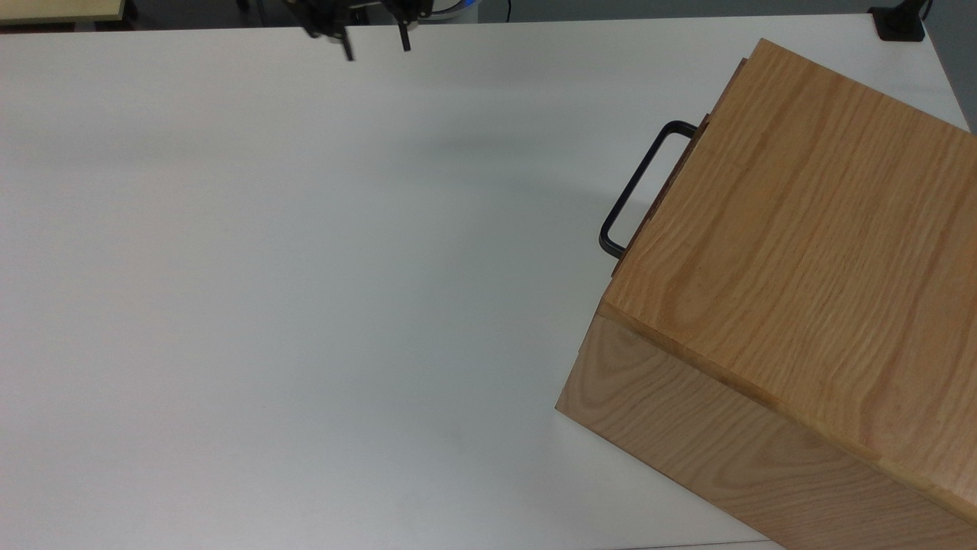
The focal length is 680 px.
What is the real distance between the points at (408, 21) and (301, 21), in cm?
9.8
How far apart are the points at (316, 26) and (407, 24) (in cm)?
8.5
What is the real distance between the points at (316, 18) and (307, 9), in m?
0.028
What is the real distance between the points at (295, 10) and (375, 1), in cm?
7.1
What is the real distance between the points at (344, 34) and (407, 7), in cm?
6.6
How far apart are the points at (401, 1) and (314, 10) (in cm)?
8.2
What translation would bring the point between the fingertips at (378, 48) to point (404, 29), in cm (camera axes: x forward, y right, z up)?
-2.8, 3.0, 0.9
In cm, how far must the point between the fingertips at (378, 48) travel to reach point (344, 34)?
4.6
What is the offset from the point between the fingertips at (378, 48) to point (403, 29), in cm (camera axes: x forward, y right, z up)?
-3.4, 3.0, 0.7
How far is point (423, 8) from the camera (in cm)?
63.2
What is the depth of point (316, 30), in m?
0.630
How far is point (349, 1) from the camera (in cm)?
59.6
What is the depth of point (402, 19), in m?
0.640
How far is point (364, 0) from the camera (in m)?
0.609
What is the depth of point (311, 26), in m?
0.624
